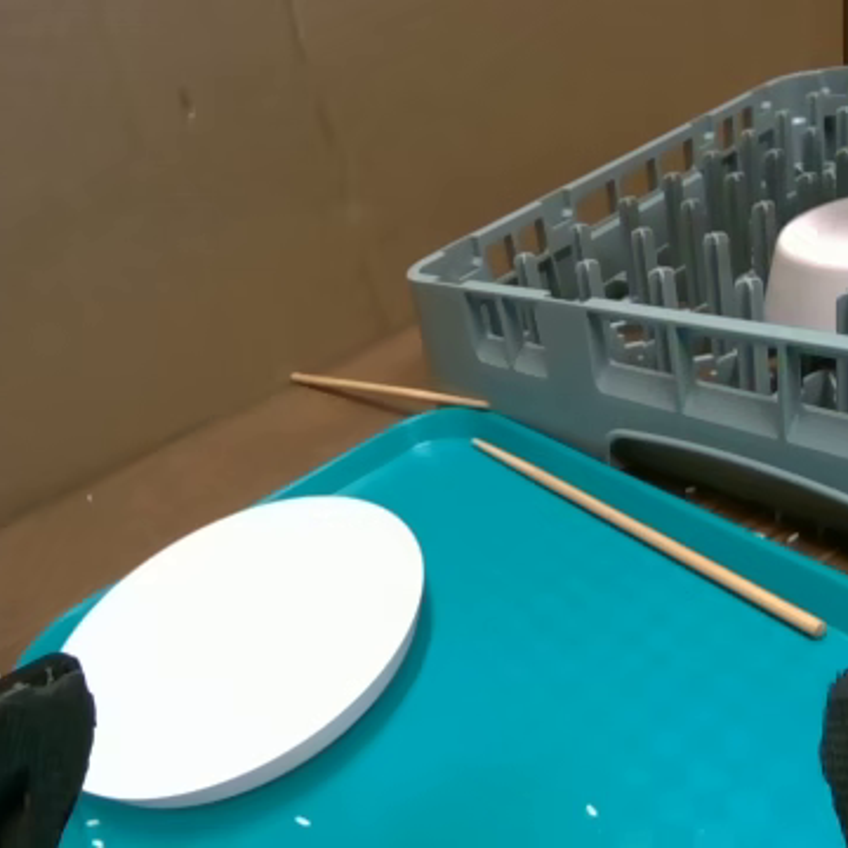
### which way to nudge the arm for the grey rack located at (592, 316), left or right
The grey rack is positioned to the gripper's right.

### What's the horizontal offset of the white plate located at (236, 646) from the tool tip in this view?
Laterally, the white plate located at (236, 646) lies away from the gripper tips by 10.8 cm left.

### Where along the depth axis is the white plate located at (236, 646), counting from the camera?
The estimated depth of the white plate located at (236, 646) from the camera is 36.6 cm.

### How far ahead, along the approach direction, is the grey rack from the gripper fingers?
Ignoring sideways offset, the grey rack is ahead of the fingertips along the gripper's axis by 30.0 cm.

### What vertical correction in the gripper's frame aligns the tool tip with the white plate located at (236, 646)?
The TCP, moving up or down in the gripper frame to center on the white plate located at (236, 646), needs to go 18.4 cm down.

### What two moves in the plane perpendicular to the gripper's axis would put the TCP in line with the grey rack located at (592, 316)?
To line the gripper up with the grey rack located at (592, 316) in its own frame, it should move 6.6 cm right and 4.8 cm down.

